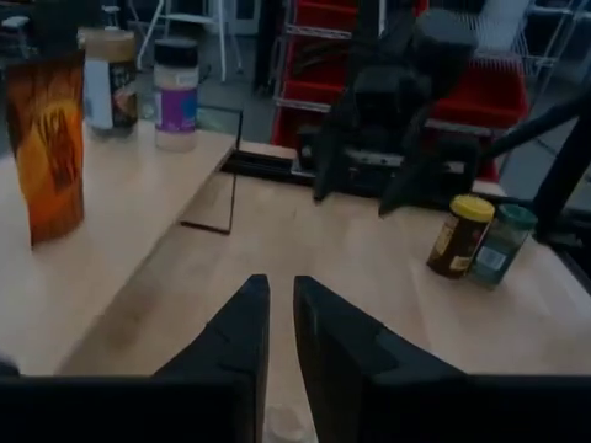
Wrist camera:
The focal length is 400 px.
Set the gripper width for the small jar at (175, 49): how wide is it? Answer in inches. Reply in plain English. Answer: The width across the small jar at (175, 49) works out to 1.7 inches.
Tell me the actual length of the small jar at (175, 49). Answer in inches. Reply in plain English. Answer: The estimate for the length of the small jar at (175, 49) is 4.5 inches.
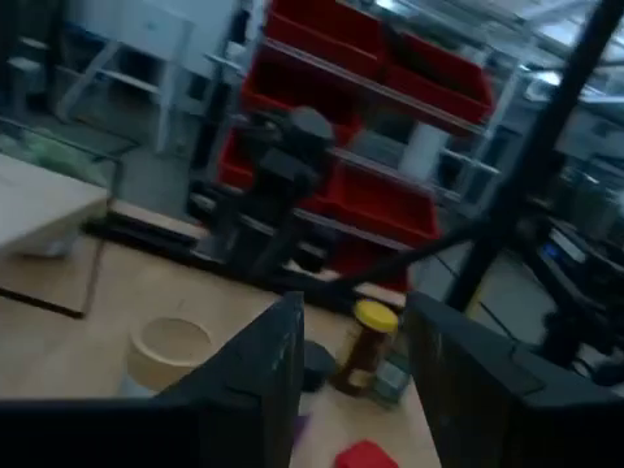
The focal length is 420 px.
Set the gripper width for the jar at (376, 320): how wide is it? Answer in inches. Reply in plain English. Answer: The width across the jar at (376, 320) works out to 1.7 inches.
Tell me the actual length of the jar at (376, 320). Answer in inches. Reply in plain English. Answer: The estimate for the length of the jar at (376, 320) is 4.5 inches.
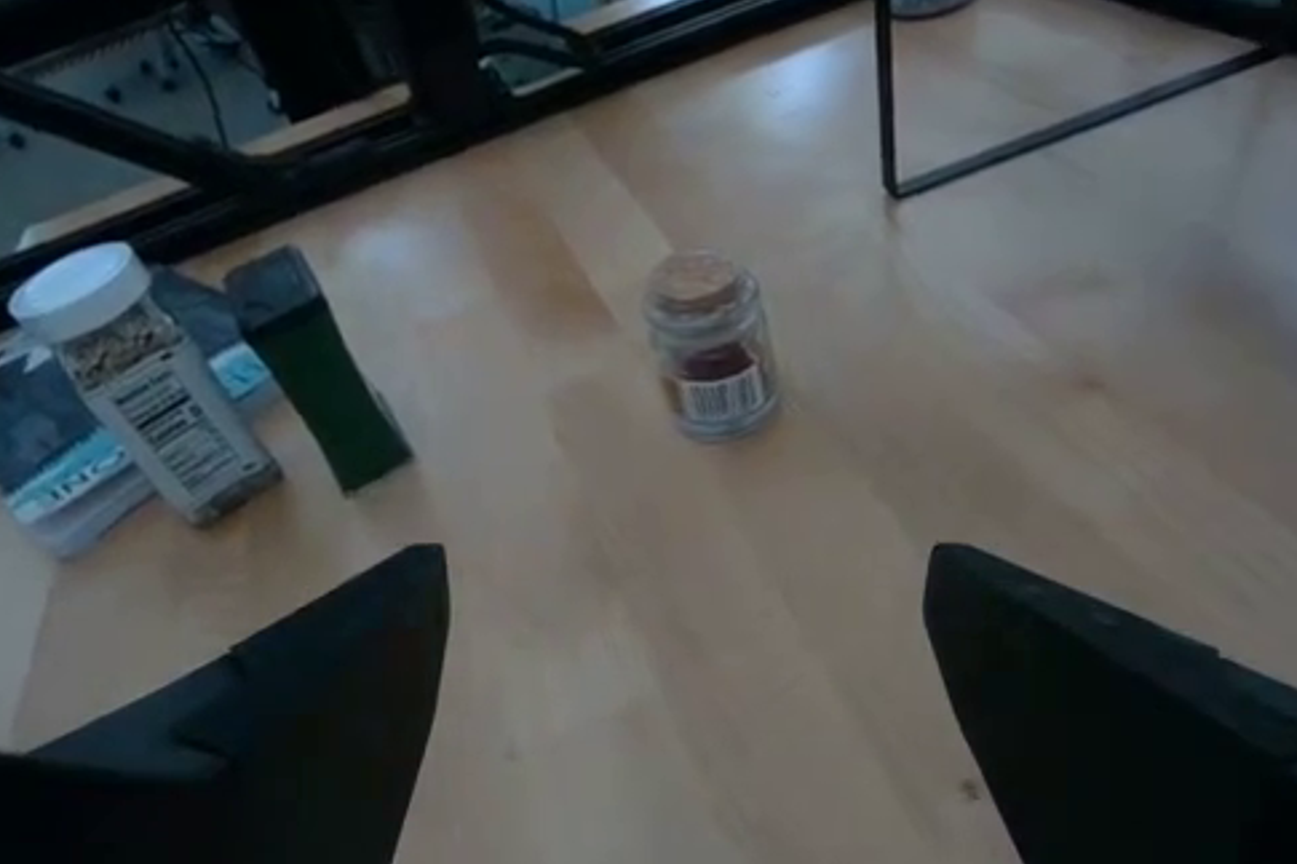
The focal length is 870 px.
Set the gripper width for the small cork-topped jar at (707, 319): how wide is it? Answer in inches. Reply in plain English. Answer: The width across the small cork-topped jar at (707, 319) works out to 1.5 inches.
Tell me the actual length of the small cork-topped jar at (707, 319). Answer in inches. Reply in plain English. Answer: The estimate for the length of the small cork-topped jar at (707, 319) is 2.6 inches.
